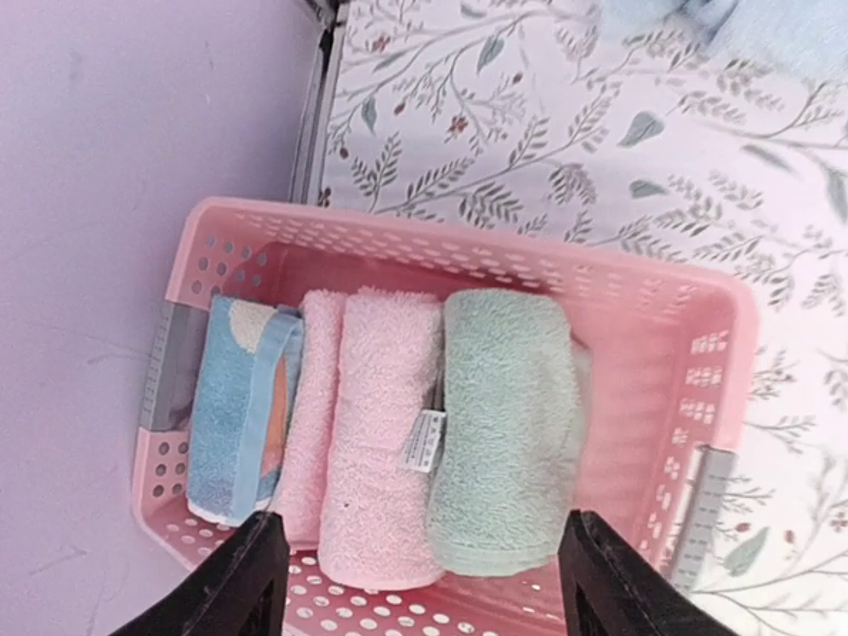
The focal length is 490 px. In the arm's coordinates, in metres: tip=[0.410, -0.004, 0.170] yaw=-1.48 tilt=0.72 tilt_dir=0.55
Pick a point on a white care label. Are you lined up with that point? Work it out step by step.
White care label: at (424, 440)
Going straight down, the gripper lands at: (523, 455)
Offset right in the picture ≈ -0.048 m
Offset up in the picture ≈ 0.005 m
Picture right, in the arm's axes = (cos(yaw), sin(yaw)) = (cos(-1.48), sin(-1.48)) = (0.091, -0.996)
Picture up, in the arm's axes = (-sin(yaw), cos(yaw)) = (0.996, 0.091)
Move = offset right × picture right + offset up × picture up = -0.048 × (0.091, -0.996) + 0.005 × (0.996, 0.091) = (0.001, 0.048) m
Goal = tip + move = (0.410, -0.004) + (0.001, 0.048) = (0.411, 0.044) m
Distance to move = √(0.001² + 0.048²) = 0.048 m
Lined up (within 0.02 m)? 0.048 ≥ 0.02, so no
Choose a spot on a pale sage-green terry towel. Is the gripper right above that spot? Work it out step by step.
Pale sage-green terry towel: at (504, 480)
Going straight down, the gripper lands at: (523, 455)
Offset right in the picture ≈ -0.008 m
Offset up in the picture ≈ -0.011 m
Picture right, in the arm's axes = (cos(yaw), sin(yaw)) = (cos(-1.48), sin(-1.48)) = (0.091, -0.996)
Picture up, in the arm's axes = (-sin(yaw), cos(yaw)) = (0.996, 0.091)
Move = offset right × picture right + offset up × picture up = -0.008 × (0.091, -0.996) + (-0.011) × (0.996, 0.091) = (-0.012, 0.007) m
Goal = tip + move = (0.410, -0.004) + (-0.012, 0.007) = (0.398, 0.003) m
Distance to move = √((-0.012)² + 0.007²) = 0.014 m
Lined up (within 0.02 m)? 0.014 < 0.02, so yes
